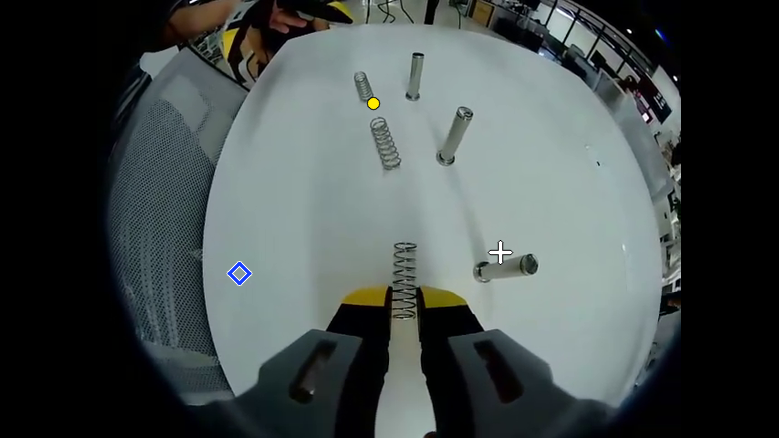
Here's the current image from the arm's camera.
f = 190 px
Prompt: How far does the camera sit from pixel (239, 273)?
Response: Its depth is about 117 mm.

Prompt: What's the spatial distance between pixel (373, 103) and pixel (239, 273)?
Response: Roughly 226 mm.

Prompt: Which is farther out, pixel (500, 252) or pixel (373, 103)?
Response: It's pixel (373, 103).

